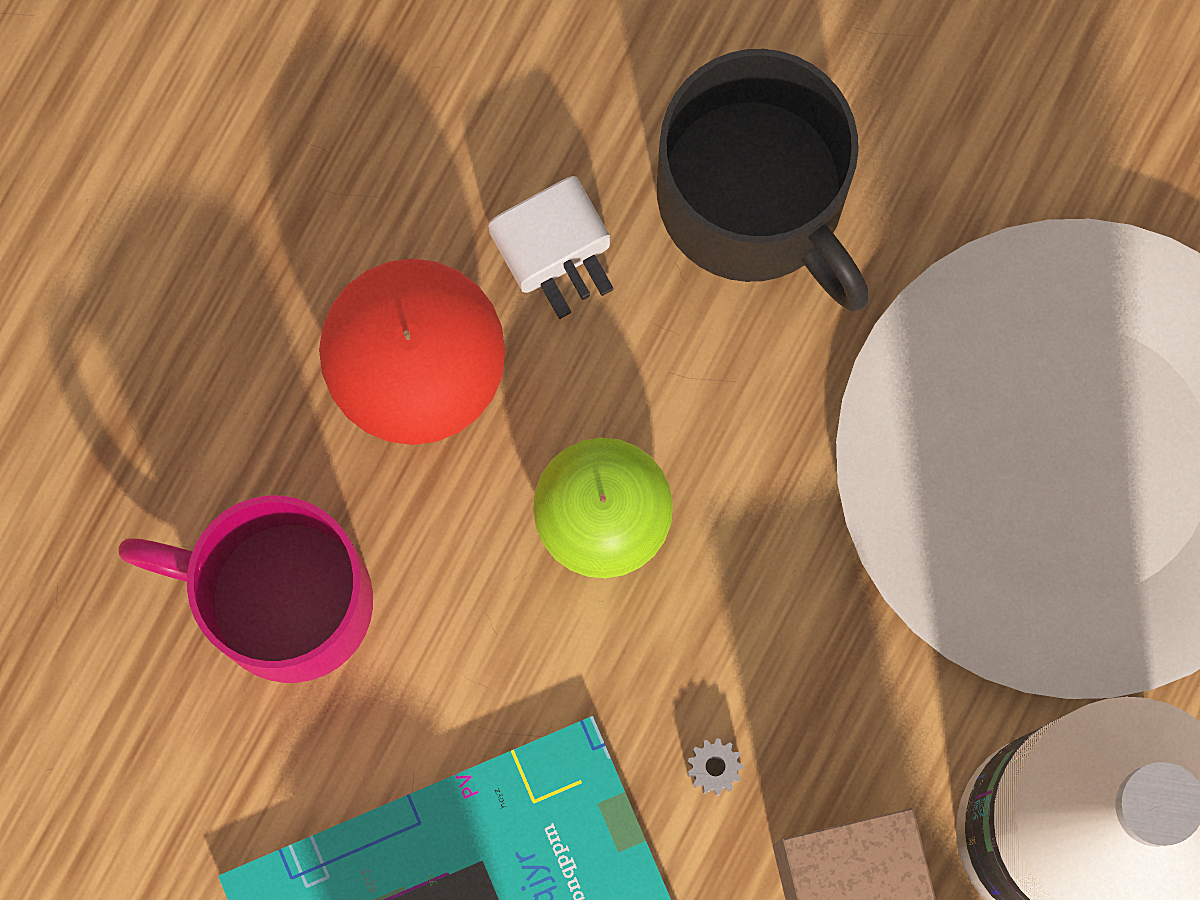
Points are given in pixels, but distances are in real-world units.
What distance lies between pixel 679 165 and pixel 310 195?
17.0cm

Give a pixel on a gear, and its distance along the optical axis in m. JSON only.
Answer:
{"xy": [724, 758], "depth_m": 1.564}

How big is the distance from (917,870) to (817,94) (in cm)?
34.5

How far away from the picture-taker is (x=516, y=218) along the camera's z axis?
1.583m

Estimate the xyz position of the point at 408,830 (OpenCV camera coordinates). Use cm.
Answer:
(-8.5, 16.9, 156.5)

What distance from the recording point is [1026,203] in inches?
63.68

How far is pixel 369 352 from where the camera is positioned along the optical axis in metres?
1.534

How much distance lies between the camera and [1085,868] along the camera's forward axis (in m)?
1.320

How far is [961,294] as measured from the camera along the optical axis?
159.8 cm

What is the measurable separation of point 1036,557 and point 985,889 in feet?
0.508

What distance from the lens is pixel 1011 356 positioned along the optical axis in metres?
1.604

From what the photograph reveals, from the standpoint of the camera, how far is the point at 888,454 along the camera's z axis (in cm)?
159.0

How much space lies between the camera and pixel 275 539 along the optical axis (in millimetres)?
1593

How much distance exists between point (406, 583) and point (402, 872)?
0.428 feet

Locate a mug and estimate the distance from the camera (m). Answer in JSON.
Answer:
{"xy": [271, 587], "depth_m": 1.590}

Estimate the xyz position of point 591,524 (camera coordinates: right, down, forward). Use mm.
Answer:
(-4, 33, 1541)
